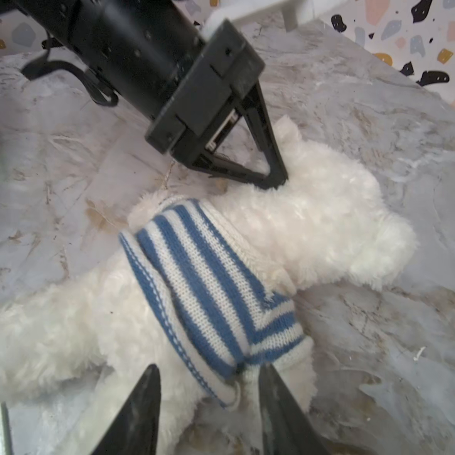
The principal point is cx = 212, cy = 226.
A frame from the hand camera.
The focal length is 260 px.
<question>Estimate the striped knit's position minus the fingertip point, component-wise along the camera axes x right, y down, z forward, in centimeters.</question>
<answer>[1.2, 0.0, 4.9]</answer>
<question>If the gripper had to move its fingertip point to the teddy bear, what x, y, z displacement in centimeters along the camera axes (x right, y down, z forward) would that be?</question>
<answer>[-1.2, -1.1, 4.8]</answer>
